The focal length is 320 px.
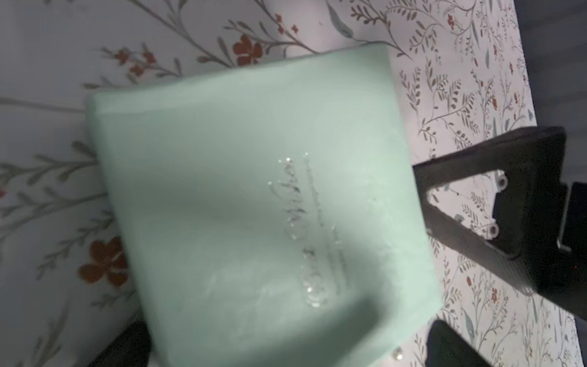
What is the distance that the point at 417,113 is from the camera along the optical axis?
24.3 cm

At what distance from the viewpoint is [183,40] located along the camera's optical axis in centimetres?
11.5

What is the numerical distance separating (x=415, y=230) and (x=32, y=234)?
109 mm

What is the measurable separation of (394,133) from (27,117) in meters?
0.105

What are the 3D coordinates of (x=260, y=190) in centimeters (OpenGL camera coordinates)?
(-0.8, -0.1, -8.1)

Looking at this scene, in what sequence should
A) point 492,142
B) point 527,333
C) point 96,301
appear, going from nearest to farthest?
point 96,301 → point 492,142 → point 527,333

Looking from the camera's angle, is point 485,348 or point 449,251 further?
point 485,348

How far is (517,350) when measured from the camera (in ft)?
1.177

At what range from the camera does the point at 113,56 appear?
0.098 metres

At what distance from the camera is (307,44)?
16.3cm

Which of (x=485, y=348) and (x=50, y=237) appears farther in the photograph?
(x=485, y=348)

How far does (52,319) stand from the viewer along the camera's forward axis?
86mm

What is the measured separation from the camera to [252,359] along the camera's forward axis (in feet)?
0.261

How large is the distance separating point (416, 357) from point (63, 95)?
0.746 feet

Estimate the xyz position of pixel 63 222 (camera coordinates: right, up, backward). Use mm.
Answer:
(-63, -10, -89)

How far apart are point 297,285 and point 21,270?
0.070 meters

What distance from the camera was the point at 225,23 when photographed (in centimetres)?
12.8

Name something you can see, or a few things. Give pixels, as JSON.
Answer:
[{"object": "tiny silvery stud", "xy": [398, 352]}]
